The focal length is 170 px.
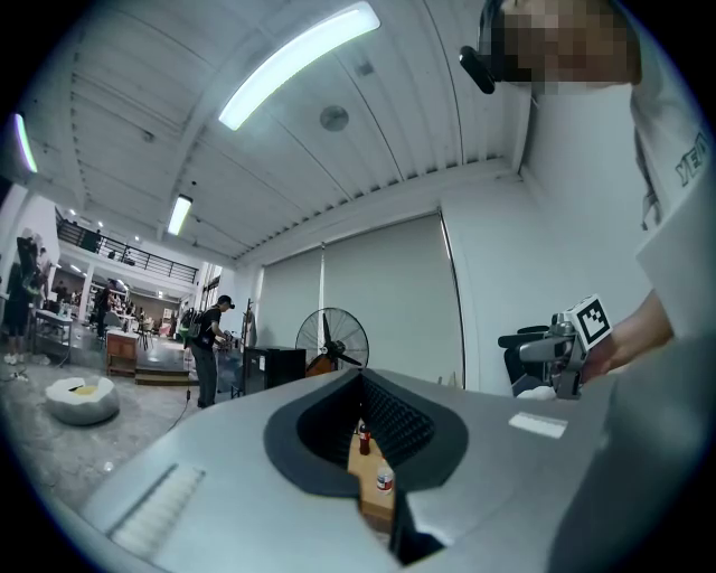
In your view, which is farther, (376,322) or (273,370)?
(376,322)

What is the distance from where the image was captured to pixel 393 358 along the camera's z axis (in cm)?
171.0

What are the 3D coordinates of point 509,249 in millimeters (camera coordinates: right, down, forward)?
(1371, -335, 1195)

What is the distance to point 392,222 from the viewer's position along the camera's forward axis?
206.0 centimetres

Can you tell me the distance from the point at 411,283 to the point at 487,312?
0.825m

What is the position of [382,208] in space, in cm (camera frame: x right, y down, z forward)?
(30.7, -96.5, 197.3)

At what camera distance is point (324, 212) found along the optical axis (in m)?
2.353

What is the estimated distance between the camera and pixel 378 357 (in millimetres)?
1789

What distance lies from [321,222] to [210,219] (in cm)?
193.4

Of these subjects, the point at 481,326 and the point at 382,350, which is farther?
the point at 382,350

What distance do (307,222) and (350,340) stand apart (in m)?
1.988

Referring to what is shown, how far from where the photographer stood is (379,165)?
1598 mm

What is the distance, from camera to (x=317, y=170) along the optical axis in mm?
1641

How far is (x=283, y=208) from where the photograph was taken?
222.2 centimetres

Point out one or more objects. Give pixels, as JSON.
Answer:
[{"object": "table", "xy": [366, 467]}]

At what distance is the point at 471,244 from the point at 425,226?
63.8 cm

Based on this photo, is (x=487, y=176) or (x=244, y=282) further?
(x=244, y=282)

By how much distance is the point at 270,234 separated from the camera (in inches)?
111.04
